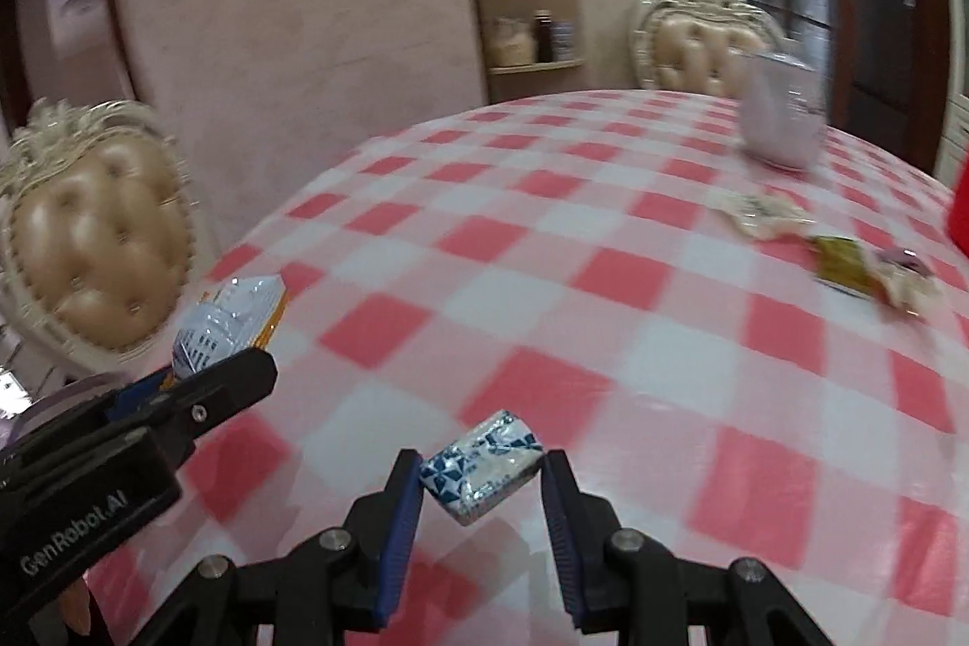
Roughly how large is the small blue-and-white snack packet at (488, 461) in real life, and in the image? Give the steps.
True size ≈ 3.5 cm
Endpoints: (437, 500), (530, 431)
Size in pixels = √((530 - 437)² + (500 - 431)²) = 116 px
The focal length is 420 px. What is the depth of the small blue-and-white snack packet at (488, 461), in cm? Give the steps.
Depth = focal length × true size / size in pixels = 420 × 3.5 / 116 = 12.7 cm
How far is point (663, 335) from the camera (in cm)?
20.8
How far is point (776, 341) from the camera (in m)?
0.193
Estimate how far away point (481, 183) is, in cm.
37.5
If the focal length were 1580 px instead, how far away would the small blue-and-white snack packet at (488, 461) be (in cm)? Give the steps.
Depth = focal length × true size / size in pixels = 1580 × 3.5 / 116 = 47.7 cm
